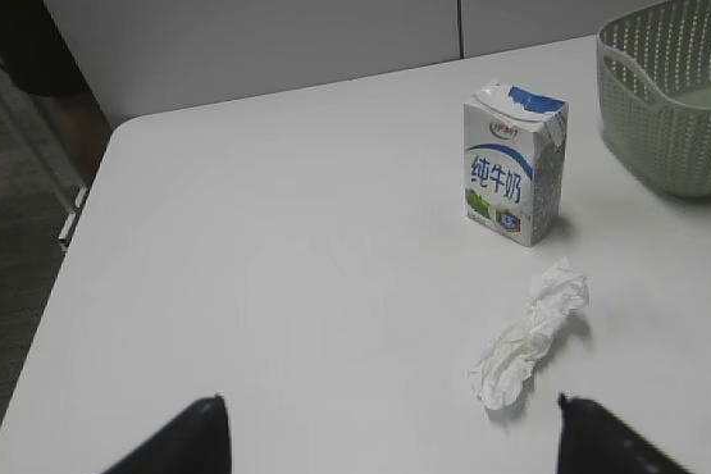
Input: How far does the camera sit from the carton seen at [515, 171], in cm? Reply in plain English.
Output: Measured from the camera, the carton seen at [515, 171] is 42.7 cm away.
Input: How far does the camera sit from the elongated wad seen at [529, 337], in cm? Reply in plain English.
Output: Measured from the camera, the elongated wad seen at [529, 337] is 38.8 cm away.
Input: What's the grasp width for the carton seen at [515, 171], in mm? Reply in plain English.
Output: The span of the carton seen at [515, 171] from edge to edge is 69 mm.
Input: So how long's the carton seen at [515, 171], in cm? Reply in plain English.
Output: At its longest, the carton seen at [515, 171] measures roughly 10.9 cm.
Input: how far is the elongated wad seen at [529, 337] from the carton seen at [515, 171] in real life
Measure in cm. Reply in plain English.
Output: The Euclidean distance from the carton seen at [515, 171] to the elongated wad seen at [529, 337] measures 11.6 cm.
